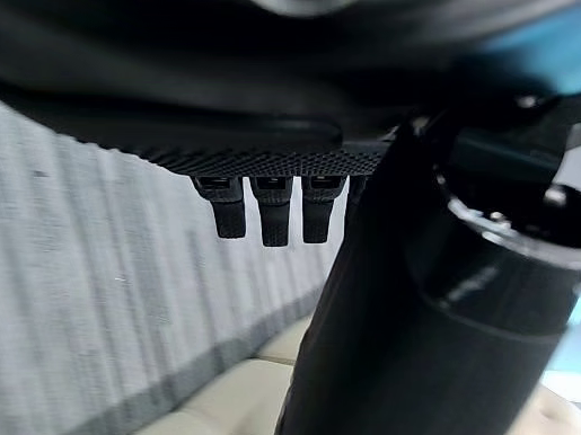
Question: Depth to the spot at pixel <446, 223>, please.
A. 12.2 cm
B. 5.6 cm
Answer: B

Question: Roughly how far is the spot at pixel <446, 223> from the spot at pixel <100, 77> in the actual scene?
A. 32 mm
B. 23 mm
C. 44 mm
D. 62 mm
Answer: D

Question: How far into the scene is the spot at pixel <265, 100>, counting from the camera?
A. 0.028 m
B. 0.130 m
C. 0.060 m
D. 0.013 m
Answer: C

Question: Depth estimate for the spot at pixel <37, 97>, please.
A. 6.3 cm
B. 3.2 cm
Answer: A

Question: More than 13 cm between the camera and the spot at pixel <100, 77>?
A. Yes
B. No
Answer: B

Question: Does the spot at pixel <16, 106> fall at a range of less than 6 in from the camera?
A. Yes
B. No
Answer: A

